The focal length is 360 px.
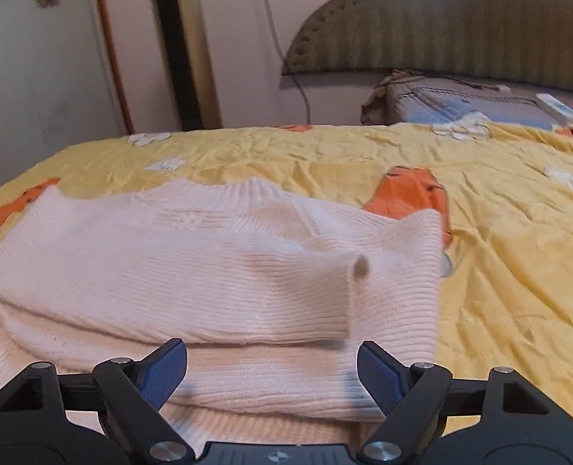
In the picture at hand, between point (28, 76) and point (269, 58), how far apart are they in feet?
2.804

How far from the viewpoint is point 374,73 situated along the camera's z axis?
1199 millimetres

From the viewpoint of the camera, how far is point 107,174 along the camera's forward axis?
0.506 meters

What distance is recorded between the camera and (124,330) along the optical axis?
207mm

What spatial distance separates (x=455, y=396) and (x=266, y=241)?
0.192 m

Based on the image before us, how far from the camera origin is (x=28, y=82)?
2.937ft

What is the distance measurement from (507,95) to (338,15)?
2.023ft

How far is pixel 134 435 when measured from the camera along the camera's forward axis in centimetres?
5.7

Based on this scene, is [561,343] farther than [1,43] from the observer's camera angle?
No

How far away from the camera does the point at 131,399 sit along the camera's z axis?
0.227ft

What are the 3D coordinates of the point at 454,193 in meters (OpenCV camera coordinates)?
(0.171, -0.042, 0.343)

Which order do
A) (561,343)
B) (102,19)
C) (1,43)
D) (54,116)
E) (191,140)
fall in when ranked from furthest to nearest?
1. (102,19)
2. (54,116)
3. (1,43)
4. (191,140)
5. (561,343)

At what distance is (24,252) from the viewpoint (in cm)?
31.3

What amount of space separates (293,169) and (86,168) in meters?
0.376

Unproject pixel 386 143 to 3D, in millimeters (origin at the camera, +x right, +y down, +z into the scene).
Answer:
(144, -131, 504)

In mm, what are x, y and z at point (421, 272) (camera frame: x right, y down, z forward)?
(86, 25, 222)

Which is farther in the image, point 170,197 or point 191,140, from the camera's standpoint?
point 191,140

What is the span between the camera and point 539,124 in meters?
0.651

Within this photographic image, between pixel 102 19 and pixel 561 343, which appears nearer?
pixel 561 343

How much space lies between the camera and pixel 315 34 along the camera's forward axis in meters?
1.145

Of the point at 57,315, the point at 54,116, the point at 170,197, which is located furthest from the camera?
the point at 54,116

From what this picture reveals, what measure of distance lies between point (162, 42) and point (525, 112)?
3.069 ft

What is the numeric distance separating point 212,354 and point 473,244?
212 millimetres
